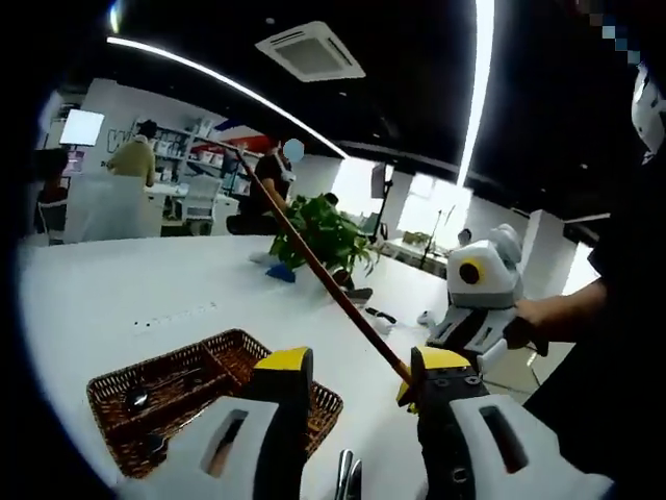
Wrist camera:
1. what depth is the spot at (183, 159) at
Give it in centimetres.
~321.7 cm
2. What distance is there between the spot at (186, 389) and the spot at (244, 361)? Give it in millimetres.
~139 mm
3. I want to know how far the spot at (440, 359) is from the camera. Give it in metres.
~0.088 m
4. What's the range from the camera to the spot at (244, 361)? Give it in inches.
~13.8 in
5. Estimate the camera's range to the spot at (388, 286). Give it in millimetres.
~1130 mm
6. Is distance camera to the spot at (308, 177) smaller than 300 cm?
No
